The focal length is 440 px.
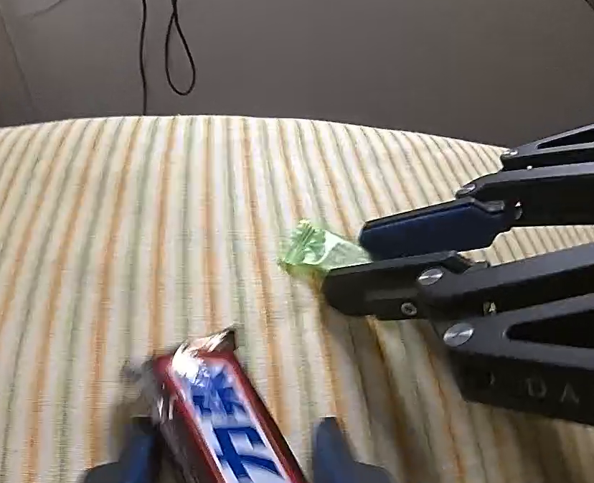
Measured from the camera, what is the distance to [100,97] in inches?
20.26

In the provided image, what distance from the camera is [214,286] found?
155mm

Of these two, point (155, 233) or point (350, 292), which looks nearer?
point (350, 292)

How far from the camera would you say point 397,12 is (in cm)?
48.5

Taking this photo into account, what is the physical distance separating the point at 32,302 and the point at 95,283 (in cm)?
2.5

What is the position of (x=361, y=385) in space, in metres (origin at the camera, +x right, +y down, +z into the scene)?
(0.022, 0.047, 0.139)

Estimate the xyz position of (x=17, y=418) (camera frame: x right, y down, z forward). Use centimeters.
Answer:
(-8.5, 5.2, 10.7)

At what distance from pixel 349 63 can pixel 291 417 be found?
49.4 cm

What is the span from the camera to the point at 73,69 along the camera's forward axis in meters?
0.479

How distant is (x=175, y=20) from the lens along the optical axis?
46.2 centimetres

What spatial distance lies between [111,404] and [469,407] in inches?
4.76

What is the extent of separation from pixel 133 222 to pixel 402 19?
46.8 centimetres

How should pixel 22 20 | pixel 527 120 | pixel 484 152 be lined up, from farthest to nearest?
pixel 527 120
pixel 22 20
pixel 484 152

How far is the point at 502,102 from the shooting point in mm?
588

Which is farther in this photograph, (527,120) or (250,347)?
(527,120)

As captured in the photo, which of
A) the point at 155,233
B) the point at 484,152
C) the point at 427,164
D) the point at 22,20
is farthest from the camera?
the point at 22,20

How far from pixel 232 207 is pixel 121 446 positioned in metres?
0.108

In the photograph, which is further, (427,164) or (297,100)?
(297,100)

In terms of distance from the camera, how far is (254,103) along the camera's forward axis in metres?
0.551

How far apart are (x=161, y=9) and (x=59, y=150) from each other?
34.2 cm

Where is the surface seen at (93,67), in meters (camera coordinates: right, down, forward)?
(-0.244, -0.230, 0.484)

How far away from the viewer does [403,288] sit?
127 millimetres

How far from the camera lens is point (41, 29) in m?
0.430
